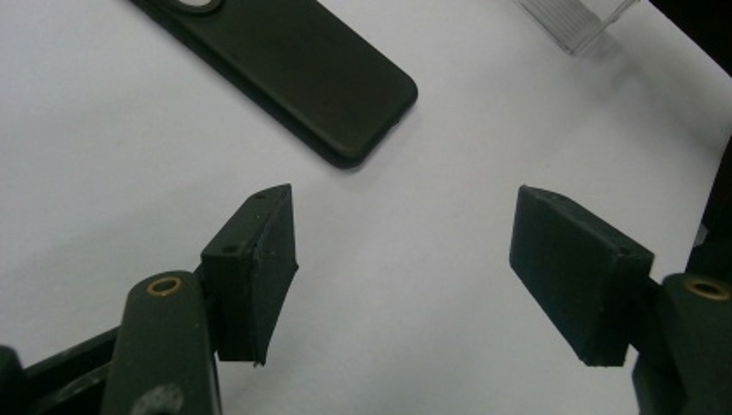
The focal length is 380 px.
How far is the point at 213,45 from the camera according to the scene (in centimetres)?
17.3

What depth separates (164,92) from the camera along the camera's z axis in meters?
0.165

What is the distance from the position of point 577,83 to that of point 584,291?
27.8 centimetres

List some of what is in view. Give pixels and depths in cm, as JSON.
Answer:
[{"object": "black case", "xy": [296, 59], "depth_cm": 18.8}]

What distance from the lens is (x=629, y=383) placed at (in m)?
0.192

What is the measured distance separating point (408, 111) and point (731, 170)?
1.120 ft

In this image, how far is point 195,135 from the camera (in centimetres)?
16.2

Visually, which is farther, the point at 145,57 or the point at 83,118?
the point at 145,57

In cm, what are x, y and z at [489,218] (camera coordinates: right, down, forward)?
(6.7, 0.6, 20.5)

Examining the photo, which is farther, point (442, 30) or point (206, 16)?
point (442, 30)

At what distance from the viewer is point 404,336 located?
15.9 cm

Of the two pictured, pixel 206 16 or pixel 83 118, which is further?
pixel 206 16

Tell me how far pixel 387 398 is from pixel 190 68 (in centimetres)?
16.9

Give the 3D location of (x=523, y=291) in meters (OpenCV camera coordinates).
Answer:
(0.081, 0.043, 0.193)

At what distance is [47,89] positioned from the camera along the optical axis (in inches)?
5.79

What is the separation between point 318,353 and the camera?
144 millimetres

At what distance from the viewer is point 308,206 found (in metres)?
0.168

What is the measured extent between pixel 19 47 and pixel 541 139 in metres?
0.277
